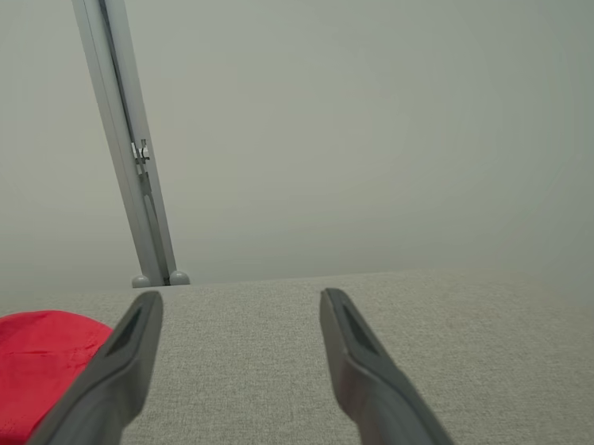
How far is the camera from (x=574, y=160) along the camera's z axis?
722 millimetres

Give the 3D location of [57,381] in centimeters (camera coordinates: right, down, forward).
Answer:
(-17.6, 11.7, 25.5)

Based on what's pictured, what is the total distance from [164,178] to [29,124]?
0.809ft

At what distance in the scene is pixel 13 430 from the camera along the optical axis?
21.4cm

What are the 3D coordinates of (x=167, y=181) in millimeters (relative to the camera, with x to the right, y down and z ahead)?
(-237, -76, 702)

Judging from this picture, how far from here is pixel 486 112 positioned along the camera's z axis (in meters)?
0.688

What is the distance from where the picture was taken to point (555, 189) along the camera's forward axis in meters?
0.739

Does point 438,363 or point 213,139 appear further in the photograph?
point 213,139

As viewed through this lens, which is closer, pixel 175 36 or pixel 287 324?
pixel 287 324

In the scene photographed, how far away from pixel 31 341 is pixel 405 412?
1.086ft

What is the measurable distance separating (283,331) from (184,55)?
0.480 m

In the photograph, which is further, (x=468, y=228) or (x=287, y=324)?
(x=468, y=228)

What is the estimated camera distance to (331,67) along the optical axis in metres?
0.651

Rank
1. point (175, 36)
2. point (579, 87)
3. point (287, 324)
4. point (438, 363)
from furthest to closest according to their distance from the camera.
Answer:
point (579, 87) > point (175, 36) > point (287, 324) > point (438, 363)

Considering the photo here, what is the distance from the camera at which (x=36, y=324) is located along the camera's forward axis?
0.300 metres

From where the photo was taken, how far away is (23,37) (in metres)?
0.591

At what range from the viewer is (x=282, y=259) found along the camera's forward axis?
0.770 m

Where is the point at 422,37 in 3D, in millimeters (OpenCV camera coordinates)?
(181, -271, 644)

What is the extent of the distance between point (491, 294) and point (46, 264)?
771 mm

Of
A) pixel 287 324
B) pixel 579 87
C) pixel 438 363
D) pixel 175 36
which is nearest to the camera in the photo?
pixel 438 363

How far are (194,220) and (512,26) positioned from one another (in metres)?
0.583

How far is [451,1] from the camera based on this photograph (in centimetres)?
62.9

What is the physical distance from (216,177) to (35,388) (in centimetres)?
49.5
